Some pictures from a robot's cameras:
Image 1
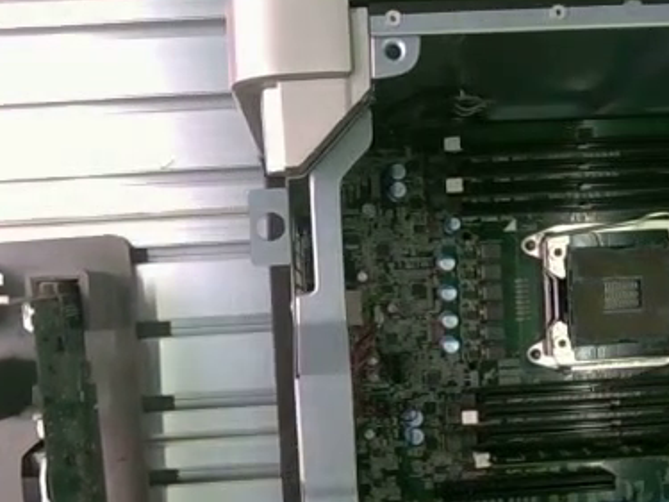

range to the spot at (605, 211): 36.2 cm
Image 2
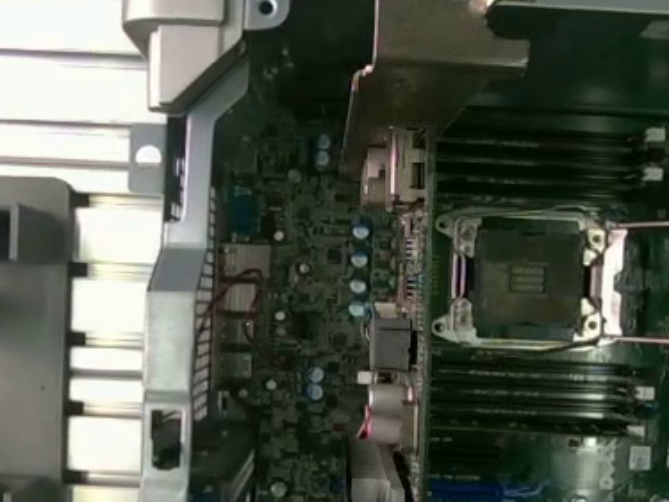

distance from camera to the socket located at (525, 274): 37.8 cm
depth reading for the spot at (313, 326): 37.9 cm
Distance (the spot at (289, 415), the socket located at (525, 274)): 14.8 cm
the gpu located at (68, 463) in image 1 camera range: 30.4 cm
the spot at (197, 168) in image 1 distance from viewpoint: 38.2 cm
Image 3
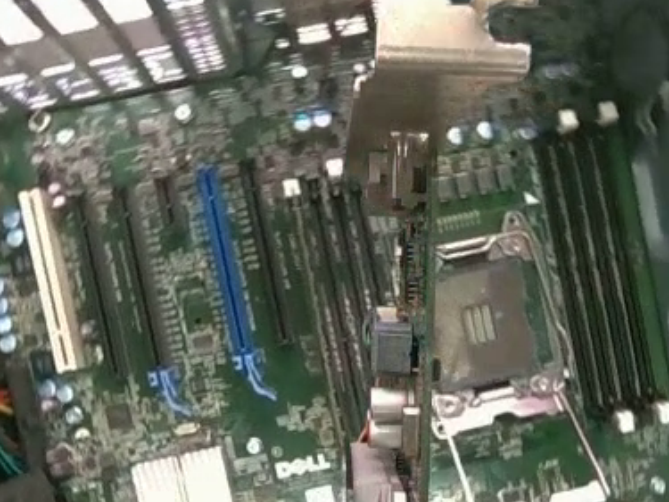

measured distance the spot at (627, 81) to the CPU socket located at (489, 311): 12.8 cm
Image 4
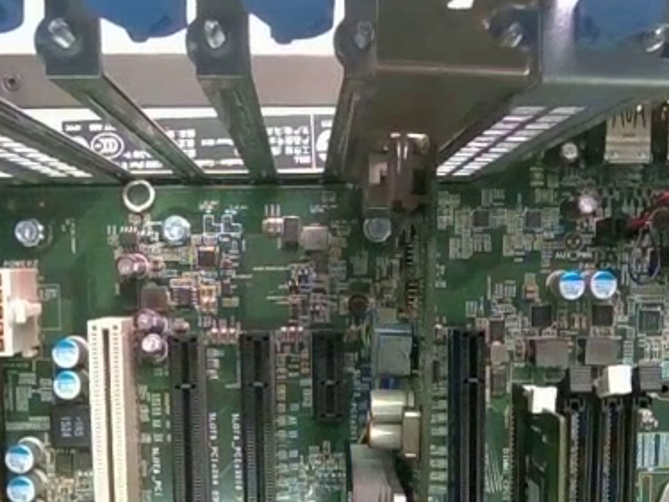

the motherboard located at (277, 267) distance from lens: 20.6 cm
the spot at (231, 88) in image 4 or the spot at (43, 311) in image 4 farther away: the spot at (43, 311) in image 4
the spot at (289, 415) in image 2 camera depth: 37.5 cm
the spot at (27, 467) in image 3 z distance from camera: 31.0 cm
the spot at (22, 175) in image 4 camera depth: 18.8 cm
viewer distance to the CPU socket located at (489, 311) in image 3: 34.5 cm
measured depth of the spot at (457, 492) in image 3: 33.5 cm
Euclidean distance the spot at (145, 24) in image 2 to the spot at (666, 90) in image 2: 24.3 cm
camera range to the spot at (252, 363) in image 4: 20.3 cm
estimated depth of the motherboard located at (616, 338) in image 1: 35.7 cm
